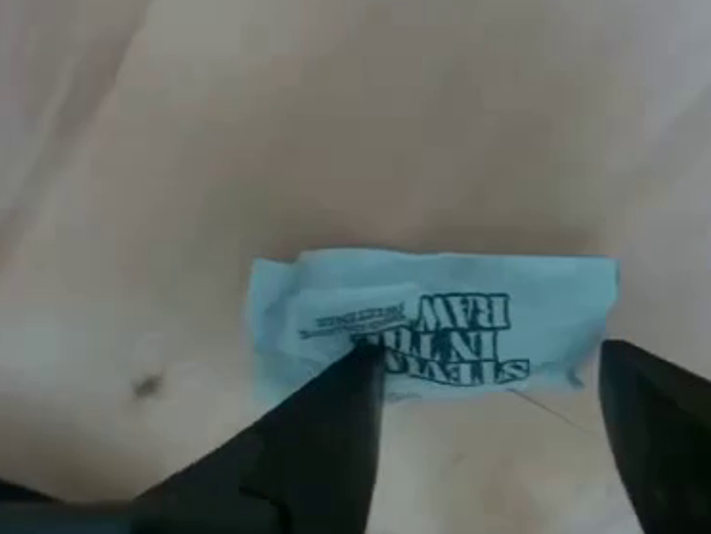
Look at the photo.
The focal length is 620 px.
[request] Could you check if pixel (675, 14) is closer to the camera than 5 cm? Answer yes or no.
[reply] No
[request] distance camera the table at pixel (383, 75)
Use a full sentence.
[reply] The z-distance from the camera to the table at pixel (383, 75) is 8.5 cm.
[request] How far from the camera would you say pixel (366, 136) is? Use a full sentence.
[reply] As far as I can tell, pixel (366, 136) is 8.9 cm from the camera.
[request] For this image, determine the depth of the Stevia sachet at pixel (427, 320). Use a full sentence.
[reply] From where the picture was taken, the Stevia sachet at pixel (427, 320) is about 10.3 cm away.
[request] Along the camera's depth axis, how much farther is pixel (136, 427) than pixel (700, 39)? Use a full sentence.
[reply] How much farther pixel (136, 427) is than pixel (700, 39) from the camera: 3.2 cm.
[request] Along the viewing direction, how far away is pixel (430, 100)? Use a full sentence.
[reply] In this image, the depth of pixel (430, 100) is roughly 8.7 cm.
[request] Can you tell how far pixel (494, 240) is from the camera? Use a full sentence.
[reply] Relative to the camera, pixel (494, 240) sits at a depth of 9.9 cm.
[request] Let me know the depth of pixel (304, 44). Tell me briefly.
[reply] The camera's distance to pixel (304, 44) comes out to 8.3 cm.
